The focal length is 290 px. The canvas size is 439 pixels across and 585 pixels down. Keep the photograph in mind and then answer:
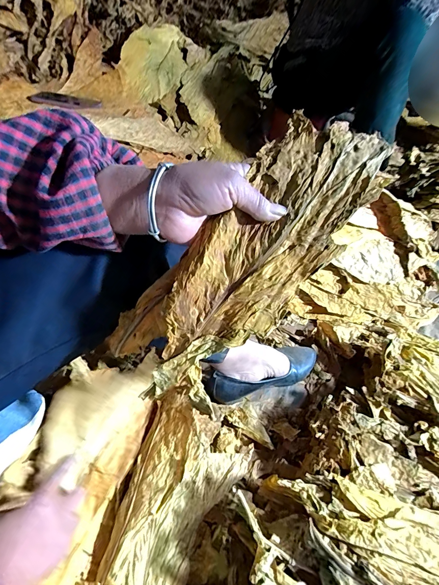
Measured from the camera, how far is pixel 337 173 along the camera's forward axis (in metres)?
0.267

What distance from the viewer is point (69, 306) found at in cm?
30.3

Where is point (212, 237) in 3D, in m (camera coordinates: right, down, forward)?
(-0.007, -0.048, 0.260)

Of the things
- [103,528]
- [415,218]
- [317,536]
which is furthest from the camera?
[415,218]

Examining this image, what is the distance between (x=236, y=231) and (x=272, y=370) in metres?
0.368

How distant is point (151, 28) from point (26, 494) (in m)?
1.330

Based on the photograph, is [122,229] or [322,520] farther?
[322,520]

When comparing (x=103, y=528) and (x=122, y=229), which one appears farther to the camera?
(x=103, y=528)

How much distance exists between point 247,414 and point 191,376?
0.350 metres

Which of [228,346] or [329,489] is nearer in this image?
[228,346]

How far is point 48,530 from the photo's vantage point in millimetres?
327

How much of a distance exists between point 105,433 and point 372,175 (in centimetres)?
50.8

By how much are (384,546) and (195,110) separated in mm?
1203

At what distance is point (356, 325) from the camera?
68.9 centimetres

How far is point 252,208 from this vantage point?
9.93 inches

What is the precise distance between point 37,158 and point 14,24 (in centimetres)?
83.8

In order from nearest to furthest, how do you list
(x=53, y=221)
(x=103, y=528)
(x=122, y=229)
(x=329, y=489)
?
(x=53, y=221), (x=122, y=229), (x=329, y=489), (x=103, y=528)

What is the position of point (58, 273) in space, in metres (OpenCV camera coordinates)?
(-0.158, -0.018, 0.289)

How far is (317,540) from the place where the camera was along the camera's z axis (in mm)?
355

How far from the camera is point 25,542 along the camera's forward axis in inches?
12.26

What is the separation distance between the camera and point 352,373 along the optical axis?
2.048 feet

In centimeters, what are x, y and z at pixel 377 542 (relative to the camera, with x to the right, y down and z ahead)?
(18.5, 29.4, 34.4)

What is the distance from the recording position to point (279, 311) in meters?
0.280
